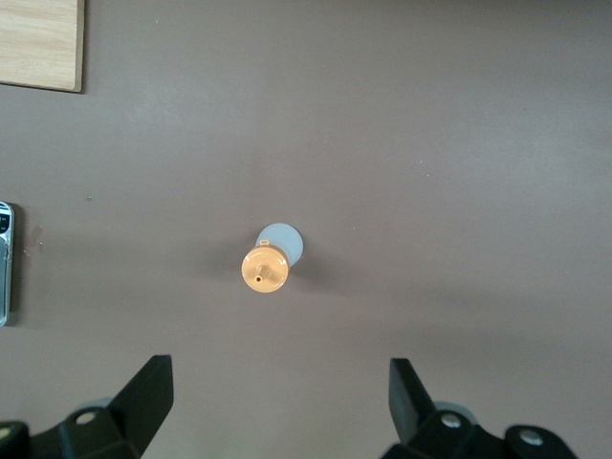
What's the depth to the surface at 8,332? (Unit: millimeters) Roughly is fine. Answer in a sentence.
Its depth is about 612 mm.

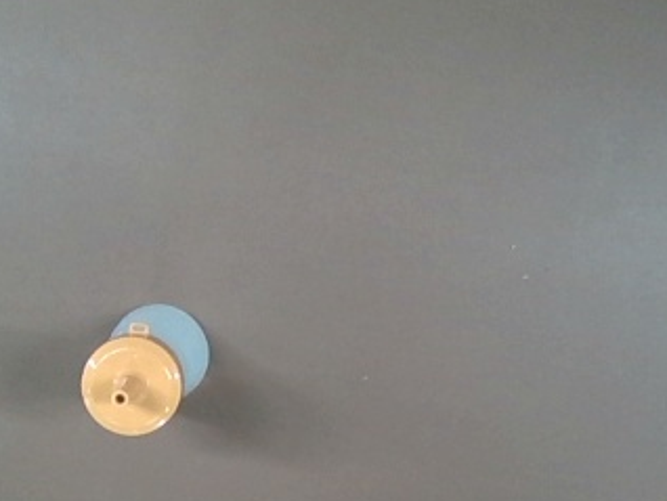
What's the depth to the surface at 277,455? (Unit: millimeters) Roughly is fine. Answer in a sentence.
Its depth is about 578 mm.

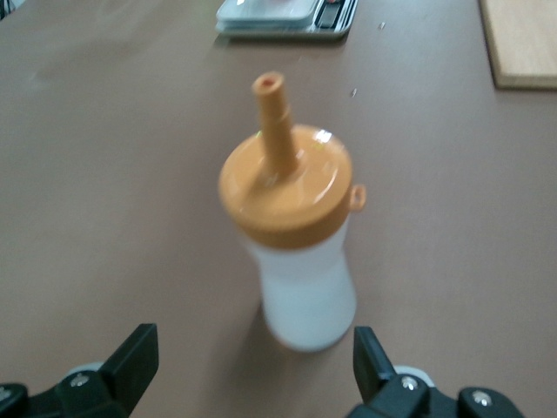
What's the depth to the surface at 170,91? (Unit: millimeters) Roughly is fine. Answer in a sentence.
Its depth is about 462 mm.

